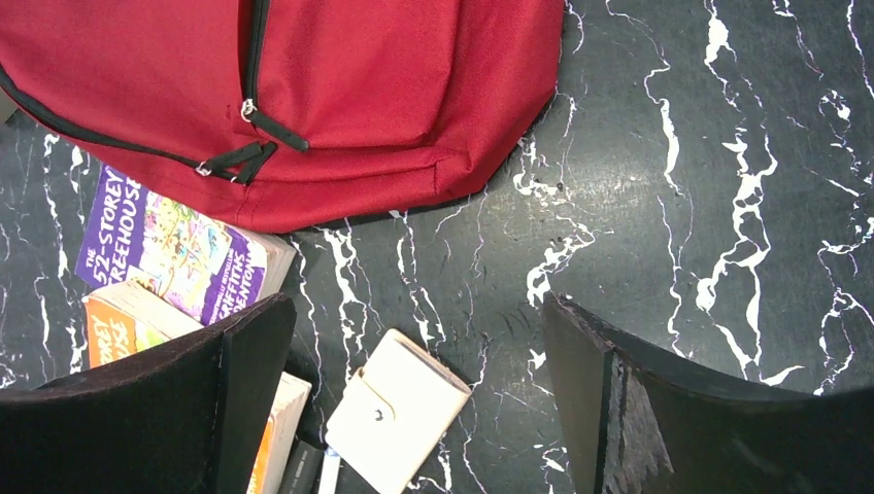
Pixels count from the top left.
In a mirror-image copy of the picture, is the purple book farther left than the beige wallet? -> No.
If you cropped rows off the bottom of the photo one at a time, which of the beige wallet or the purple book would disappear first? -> The beige wallet.
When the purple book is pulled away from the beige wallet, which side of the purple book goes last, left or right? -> Right.
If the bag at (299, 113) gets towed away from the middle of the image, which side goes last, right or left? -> Right.
